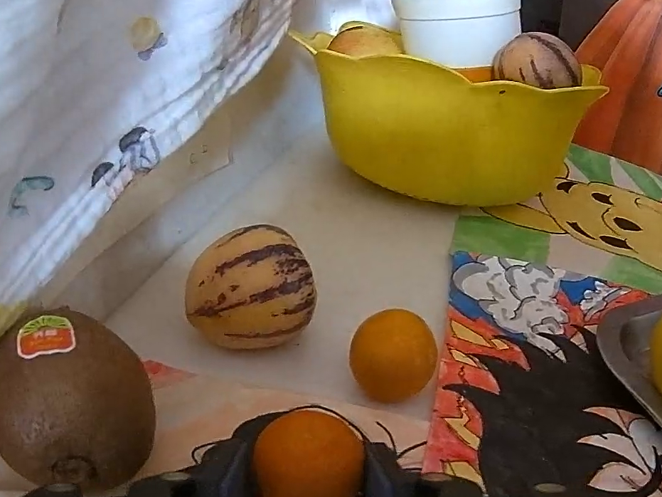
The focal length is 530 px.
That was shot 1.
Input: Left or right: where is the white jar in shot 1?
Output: Right.
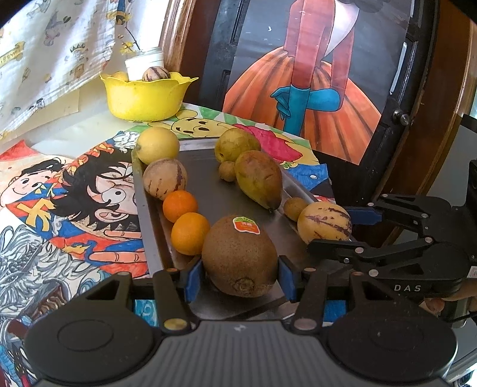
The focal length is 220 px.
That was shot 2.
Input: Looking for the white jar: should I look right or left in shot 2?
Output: Left.
